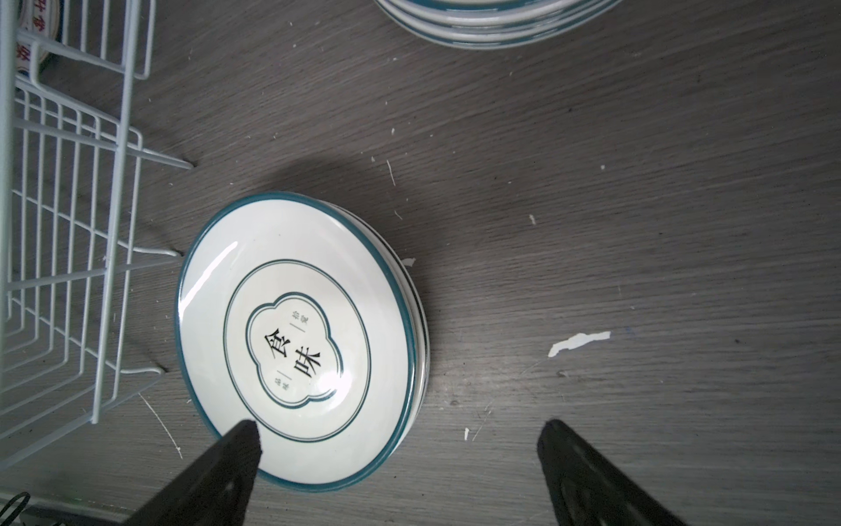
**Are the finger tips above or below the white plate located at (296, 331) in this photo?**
Below

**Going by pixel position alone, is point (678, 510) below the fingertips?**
Yes

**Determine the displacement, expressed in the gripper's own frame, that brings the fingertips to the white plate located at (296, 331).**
7.0 cm to the left, 3.0 cm down, 8.7 cm forward

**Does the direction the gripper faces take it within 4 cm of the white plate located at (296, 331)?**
No

